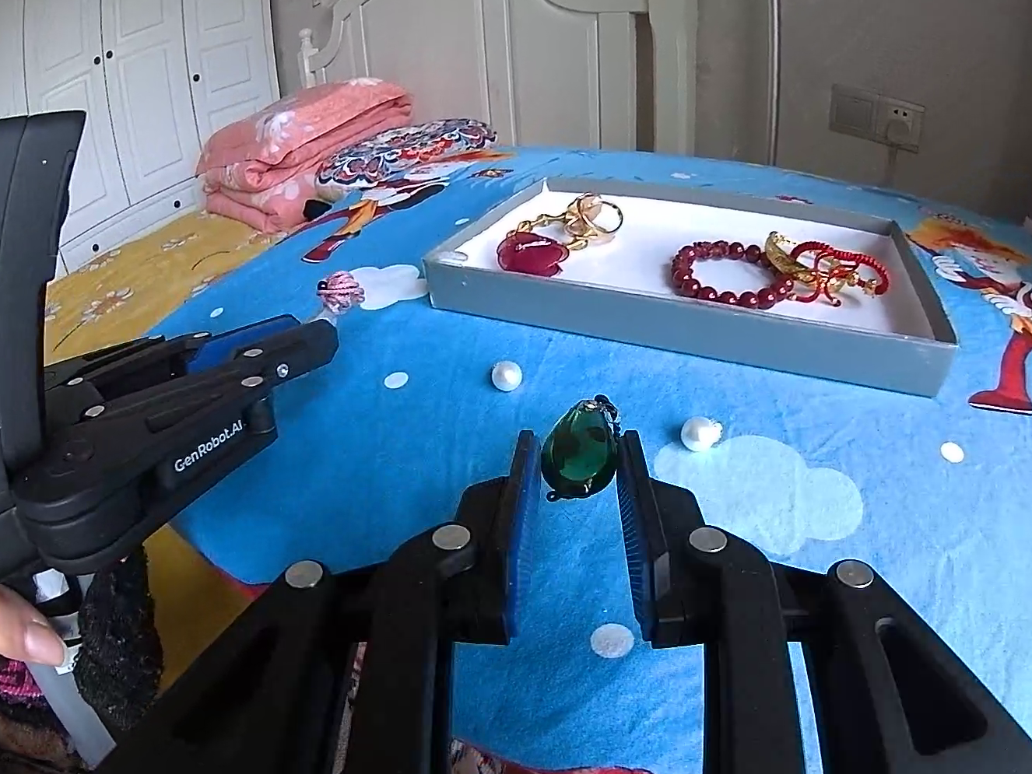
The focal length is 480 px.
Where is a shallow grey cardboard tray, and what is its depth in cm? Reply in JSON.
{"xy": [915, 365], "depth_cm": 18.3}
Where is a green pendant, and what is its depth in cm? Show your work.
Position in the image: (582, 446)
Opposite edges: (578, 404), (582, 497)
Span in the image = √((582 - 578)² + (497 - 404)²) = 93 px
True span ≈ 2.5 cm
Distance = focal length · true span / span in the image = 480 · 2.5 / 93 = 12.9 cm
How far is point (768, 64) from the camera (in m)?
0.658
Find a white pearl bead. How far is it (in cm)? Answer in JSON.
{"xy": [504, 376], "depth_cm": 21.3}
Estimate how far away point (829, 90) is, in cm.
68.2
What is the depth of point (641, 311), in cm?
22.6
